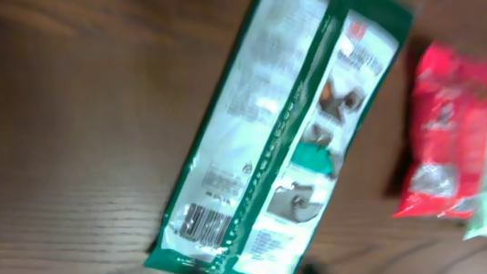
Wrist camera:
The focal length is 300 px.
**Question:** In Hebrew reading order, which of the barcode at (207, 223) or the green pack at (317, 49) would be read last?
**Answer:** The barcode

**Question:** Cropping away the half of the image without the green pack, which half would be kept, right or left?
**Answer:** Right

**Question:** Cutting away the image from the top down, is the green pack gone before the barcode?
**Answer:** Yes

